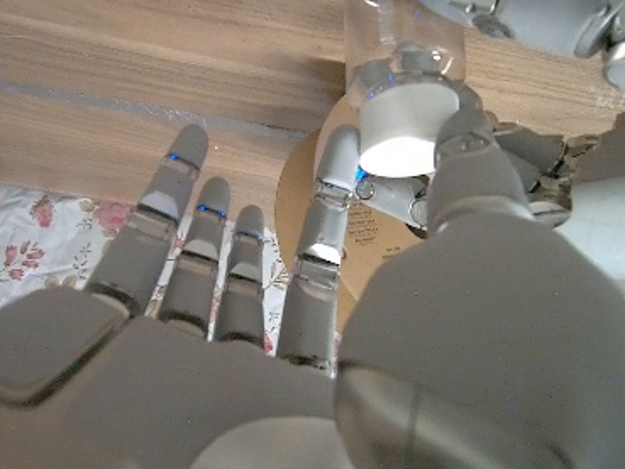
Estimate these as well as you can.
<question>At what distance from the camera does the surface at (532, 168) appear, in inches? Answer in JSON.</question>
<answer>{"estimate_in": 7.2}</answer>
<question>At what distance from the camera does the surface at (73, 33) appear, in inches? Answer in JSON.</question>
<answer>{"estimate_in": 11.6}</answer>
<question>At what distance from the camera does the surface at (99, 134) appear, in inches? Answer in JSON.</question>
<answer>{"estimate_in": 16.5}</answer>
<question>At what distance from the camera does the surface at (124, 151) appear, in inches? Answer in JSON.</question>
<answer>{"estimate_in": 17.6}</answer>
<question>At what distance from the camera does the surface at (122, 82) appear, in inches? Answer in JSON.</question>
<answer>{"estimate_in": 13.5}</answer>
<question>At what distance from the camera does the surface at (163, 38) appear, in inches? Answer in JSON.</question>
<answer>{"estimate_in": 11.7}</answer>
